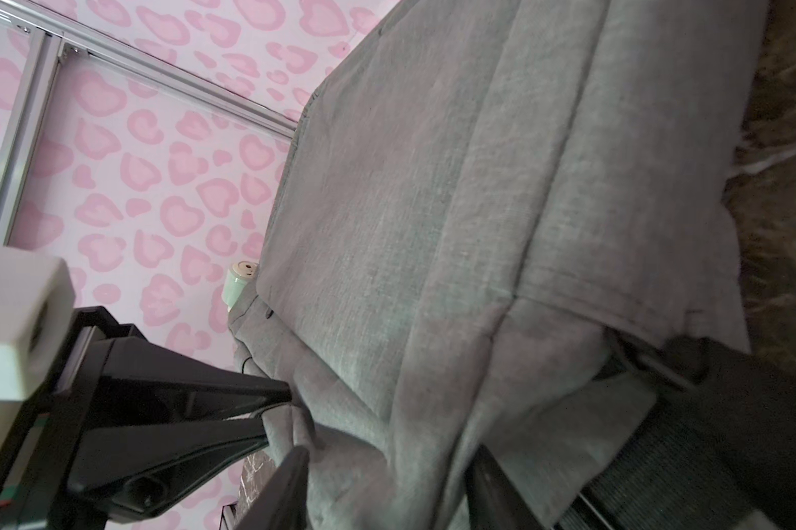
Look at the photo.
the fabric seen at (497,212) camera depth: 10 cm
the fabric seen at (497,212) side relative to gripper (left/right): right
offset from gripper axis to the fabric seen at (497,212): right by 3 cm, up by 6 cm
